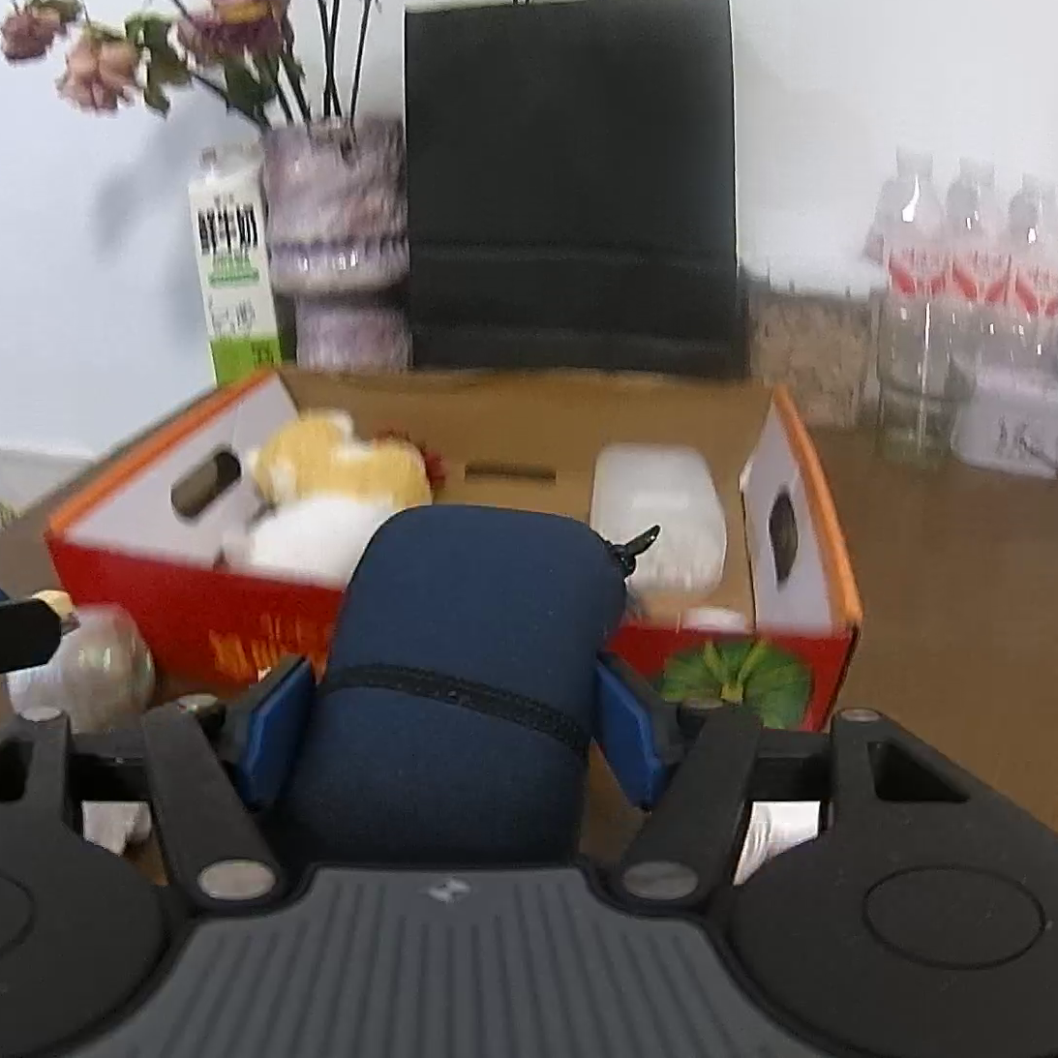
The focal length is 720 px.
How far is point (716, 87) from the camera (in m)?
0.415
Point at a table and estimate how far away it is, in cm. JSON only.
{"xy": [1032, 623], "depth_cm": 28.6}
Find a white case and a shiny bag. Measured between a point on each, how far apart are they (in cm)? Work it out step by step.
White case: at (659, 512), depth ≈ 33.4 cm
Shiny bag: at (107, 667), depth ≈ 25.6 cm
Gap in the image plane ≈ 24.2 cm
Depth gap = 33.4 - 25.6 = 7.8 cm
Total distance = √(gap in the image plane² + depth gap²) = √(24.2² + 7.8²) = 25.4 cm
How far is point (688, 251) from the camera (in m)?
0.483
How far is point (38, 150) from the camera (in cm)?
77.0
